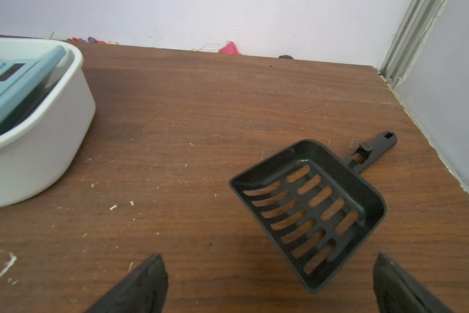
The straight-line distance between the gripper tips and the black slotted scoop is 12 centimeters.
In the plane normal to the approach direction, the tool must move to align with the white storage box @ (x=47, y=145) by 18 centimeters to the left and 1 centimeter up.
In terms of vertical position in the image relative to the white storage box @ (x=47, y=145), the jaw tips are further down.
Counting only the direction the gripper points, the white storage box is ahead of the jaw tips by 9 centimeters.
